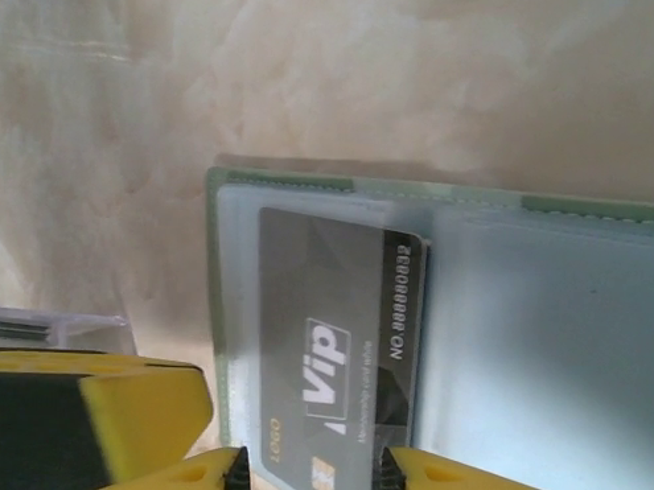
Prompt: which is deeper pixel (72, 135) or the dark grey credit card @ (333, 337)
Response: Pixel (72, 135)

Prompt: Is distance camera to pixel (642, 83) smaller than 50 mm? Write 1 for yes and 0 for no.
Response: 0

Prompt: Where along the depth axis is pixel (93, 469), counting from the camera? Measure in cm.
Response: About 11.0 cm

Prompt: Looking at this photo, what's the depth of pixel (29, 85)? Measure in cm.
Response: About 26.3 cm

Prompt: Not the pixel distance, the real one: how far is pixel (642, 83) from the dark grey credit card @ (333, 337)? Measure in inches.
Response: About 3.3 in

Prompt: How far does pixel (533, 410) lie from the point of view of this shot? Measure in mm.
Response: About 104 mm

